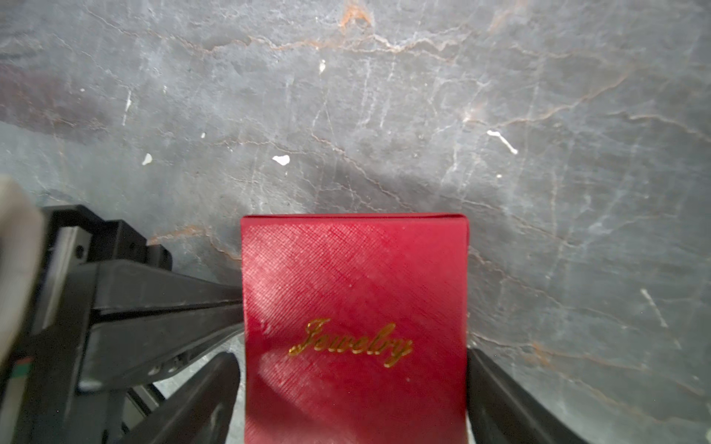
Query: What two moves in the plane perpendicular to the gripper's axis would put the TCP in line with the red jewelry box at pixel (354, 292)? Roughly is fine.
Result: right 1 mm; up 26 mm
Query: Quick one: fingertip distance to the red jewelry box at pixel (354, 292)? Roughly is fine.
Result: 27 mm
